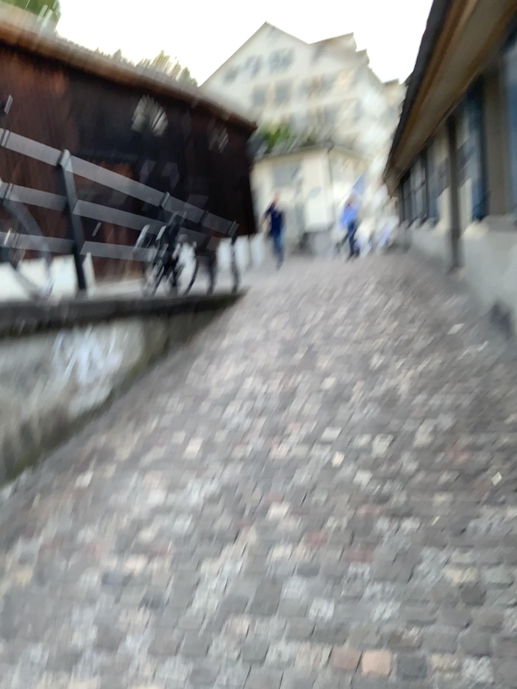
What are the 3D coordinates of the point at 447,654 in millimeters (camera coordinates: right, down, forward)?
(564, 942, 1702)

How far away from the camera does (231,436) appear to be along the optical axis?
3596 mm

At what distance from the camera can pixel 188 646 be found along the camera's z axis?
1868mm

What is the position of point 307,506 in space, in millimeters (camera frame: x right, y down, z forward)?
(231, 787, 2666)

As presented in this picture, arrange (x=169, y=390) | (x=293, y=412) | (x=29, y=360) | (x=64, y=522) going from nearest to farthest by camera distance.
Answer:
1. (x=64, y=522)
2. (x=29, y=360)
3. (x=293, y=412)
4. (x=169, y=390)

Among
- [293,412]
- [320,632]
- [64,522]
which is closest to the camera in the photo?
[320,632]

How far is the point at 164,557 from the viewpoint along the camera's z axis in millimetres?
2383

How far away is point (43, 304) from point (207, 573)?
203cm

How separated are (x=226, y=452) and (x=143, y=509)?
69 cm

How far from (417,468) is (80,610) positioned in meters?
1.70

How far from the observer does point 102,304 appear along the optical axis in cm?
425

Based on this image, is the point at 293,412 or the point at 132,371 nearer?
the point at 293,412

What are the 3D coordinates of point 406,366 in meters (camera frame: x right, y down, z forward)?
(1.18, 0.23, 4.53)

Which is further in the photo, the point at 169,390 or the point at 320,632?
the point at 169,390

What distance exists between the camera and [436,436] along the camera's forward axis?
10.6ft

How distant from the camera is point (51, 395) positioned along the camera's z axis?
11.9 ft

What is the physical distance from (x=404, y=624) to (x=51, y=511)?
1839mm

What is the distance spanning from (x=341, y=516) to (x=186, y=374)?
262 centimetres

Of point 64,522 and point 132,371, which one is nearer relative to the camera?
point 64,522

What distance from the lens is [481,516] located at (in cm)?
241

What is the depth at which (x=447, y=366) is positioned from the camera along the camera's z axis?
4398 mm

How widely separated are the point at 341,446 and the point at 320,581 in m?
1.20

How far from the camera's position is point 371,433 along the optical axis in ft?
11.1
